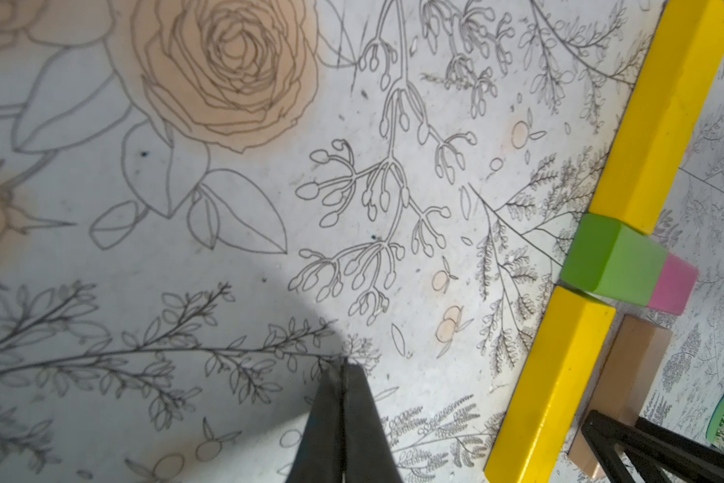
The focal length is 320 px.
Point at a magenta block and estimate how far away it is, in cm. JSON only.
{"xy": [675, 289], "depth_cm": 17.8}
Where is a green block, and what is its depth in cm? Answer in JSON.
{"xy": [610, 264], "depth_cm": 13.2}
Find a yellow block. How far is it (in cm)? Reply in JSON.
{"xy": [665, 107], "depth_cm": 13.0}
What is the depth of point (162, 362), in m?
0.073
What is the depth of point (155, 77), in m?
0.060
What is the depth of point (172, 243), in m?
0.068
